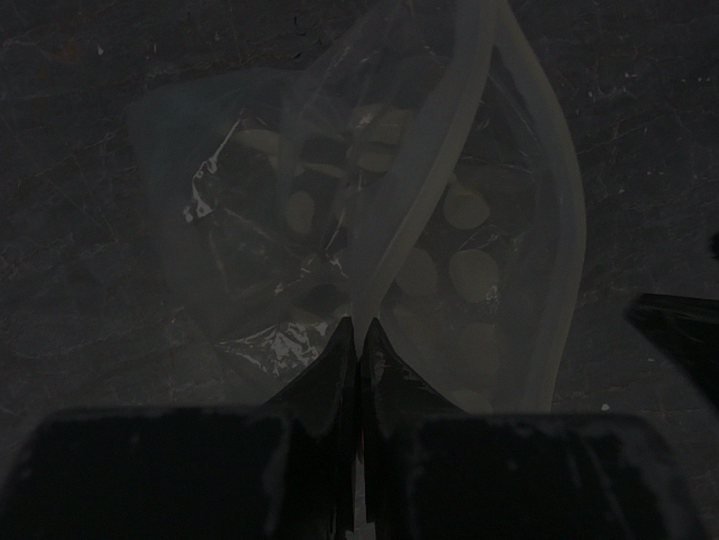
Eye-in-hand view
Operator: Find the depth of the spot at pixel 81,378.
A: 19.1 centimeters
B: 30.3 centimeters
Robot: B: 30.3 centimeters
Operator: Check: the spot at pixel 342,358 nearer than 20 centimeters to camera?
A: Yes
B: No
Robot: A: Yes
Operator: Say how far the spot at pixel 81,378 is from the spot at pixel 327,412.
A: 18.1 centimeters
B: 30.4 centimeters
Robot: B: 30.4 centimeters
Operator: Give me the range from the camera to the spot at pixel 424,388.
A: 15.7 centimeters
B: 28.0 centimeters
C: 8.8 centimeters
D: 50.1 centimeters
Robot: C: 8.8 centimeters
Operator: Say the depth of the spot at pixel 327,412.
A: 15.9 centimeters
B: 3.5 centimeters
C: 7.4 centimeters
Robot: C: 7.4 centimeters
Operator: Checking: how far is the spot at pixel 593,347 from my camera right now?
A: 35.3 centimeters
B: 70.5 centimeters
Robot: A: 35.3 centimeters
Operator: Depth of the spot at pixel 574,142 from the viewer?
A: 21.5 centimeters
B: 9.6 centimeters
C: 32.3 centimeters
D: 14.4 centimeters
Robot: C: 32.3 centimeters
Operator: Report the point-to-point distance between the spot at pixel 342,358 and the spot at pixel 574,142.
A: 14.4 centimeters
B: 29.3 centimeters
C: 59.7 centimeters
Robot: B: 29.3 centimeters
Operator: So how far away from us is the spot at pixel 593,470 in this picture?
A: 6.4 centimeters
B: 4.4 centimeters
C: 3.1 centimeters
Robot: C: 3.1 centimeters
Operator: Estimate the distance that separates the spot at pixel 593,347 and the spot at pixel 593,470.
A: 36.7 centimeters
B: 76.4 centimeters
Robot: A: 36.7 centimeters
